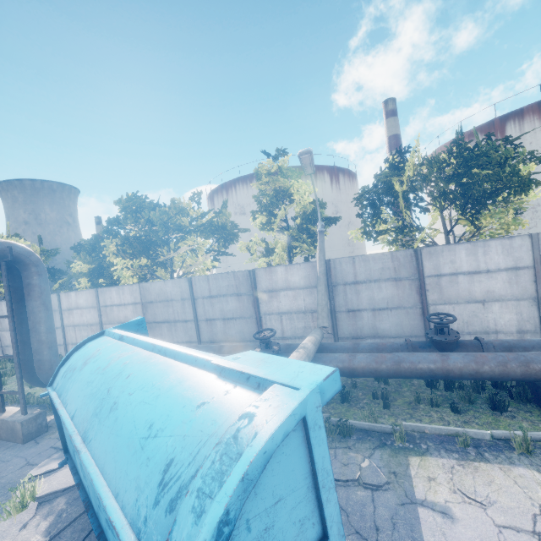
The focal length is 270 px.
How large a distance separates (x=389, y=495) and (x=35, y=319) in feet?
31.2

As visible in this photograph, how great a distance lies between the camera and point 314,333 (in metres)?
7.78

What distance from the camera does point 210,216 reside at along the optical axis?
17312mm

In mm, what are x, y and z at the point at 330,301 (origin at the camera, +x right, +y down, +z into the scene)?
(2152, 1099, 9633)

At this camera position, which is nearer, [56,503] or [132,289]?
[56,503]

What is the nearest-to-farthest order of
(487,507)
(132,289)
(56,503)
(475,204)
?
1. (487,507)
2. (56,503)
3. (475,204)
4. (132,289)

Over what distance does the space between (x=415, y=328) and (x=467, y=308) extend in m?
1.58

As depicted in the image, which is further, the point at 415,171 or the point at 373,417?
the point at 415,171

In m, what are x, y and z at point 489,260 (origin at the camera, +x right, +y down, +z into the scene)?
(6.48, -0.29, 8.00)

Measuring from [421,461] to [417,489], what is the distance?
0.66 m

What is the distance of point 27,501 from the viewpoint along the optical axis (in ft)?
15.6

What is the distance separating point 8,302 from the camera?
7.23 meters

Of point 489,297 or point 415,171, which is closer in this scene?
point 489,297

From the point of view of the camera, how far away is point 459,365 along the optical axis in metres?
5.84

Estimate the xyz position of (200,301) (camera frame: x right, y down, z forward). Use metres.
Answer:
(-2.95, 1.30, 11.44)

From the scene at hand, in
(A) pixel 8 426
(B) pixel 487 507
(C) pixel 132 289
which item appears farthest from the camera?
(C) pixel 132 289

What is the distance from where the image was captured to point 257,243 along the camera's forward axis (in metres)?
16.1

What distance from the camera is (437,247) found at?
27.7 ft

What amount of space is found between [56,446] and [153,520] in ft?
23.4

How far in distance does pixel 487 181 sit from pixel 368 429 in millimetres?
11350

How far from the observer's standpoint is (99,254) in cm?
1634

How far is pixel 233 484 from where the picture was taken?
1.45 meters

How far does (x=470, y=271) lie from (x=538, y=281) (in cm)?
163
